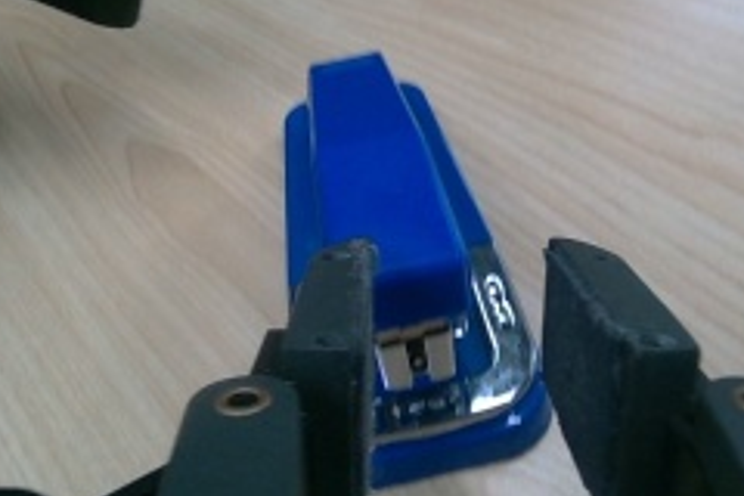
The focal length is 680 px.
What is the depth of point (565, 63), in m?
0.247
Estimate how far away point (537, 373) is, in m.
0.151
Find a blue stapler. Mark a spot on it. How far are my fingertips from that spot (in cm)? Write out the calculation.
Where the fingertips would meet: pixel (461, 299), depth ~ 11.2 cm
Blue stapler: pixel (373, 181), depth ~ 12.9 cm
Forward = object depth - fingertip depth = 12.9 - 11.2 = 1.7 cm
Right of the fingertips ~ -1.5 cm
Down from the fingertips ~ -2.2 cm
Distance = sqrt(forward**2 + right**2 + down**2) = sqrt(1.7**2 + (-1.5)**2 + (-2.2)**2) = 3.2 cm
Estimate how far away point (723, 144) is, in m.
0.210
